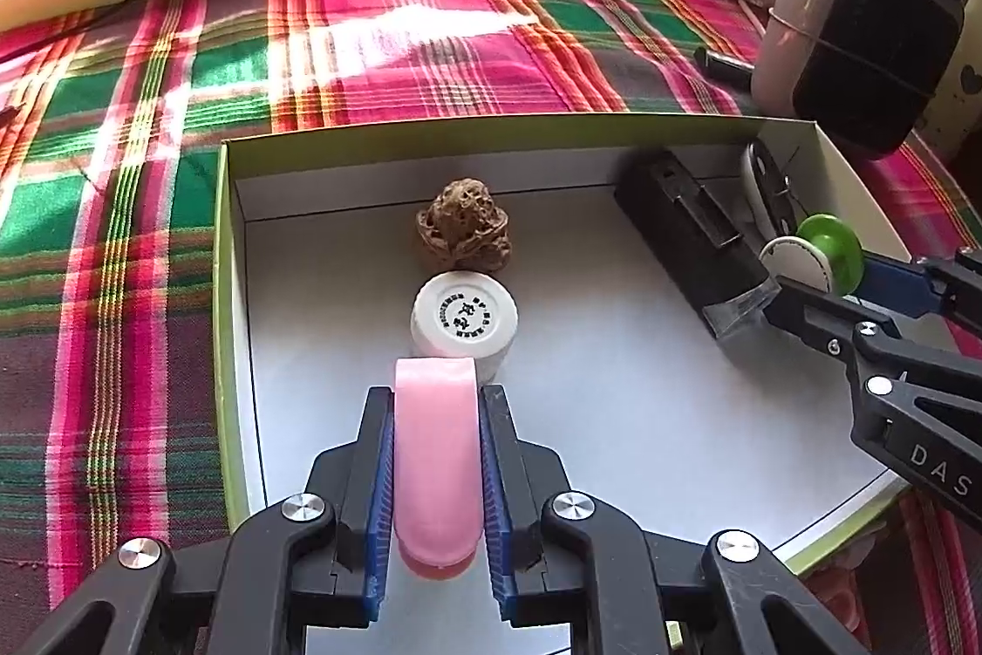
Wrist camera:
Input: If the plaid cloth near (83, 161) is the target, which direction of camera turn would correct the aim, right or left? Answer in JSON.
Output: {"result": "left"}
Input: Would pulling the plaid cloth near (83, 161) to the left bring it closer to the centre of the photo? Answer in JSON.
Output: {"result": "no"}
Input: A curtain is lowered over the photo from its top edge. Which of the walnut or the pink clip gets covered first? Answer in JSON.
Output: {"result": "the walnut"}
